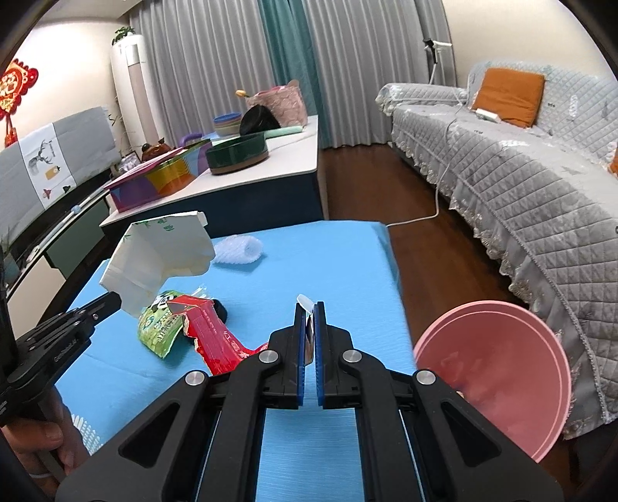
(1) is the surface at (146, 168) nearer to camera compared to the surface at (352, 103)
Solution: Yes
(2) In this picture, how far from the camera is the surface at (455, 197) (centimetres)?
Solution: About 77.2 cm.
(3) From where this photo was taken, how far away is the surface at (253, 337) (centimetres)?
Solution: Estimated at 25.6 cm.
